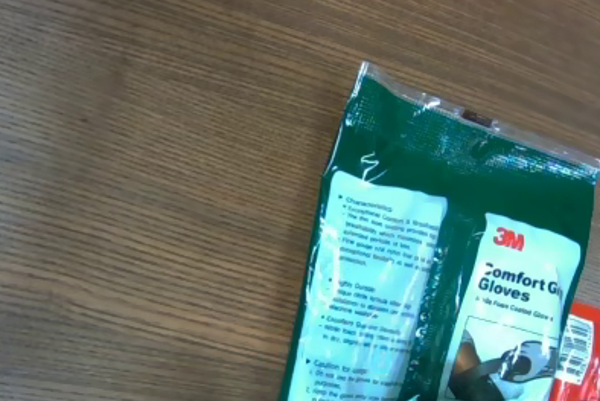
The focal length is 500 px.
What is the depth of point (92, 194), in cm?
18.8
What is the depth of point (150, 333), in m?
0.194
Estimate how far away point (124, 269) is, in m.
0.191
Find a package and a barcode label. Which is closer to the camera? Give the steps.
Package: pixel (456, 205), depth ≈ 21.3 cm
Barcode label: pixel (577, 331), depth ≈ 23.8 cm
Depths: 21.3 < 23.8
Answer: package
